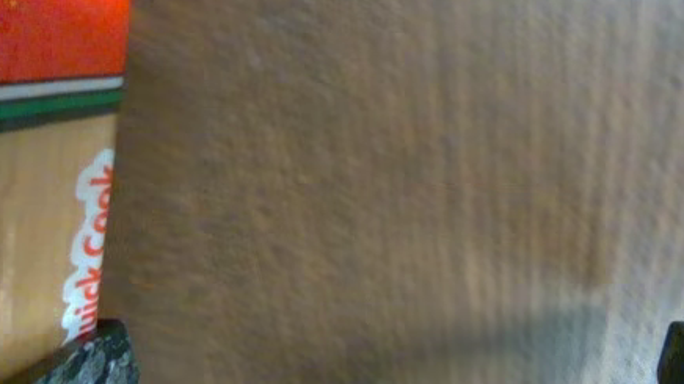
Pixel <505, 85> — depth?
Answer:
About 8.3 centimeters
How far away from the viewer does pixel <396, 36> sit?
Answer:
About 8.0 centimeters
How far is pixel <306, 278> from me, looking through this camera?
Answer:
About 9.9 centimeters
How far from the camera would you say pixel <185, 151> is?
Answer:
About 8.9 centimeters
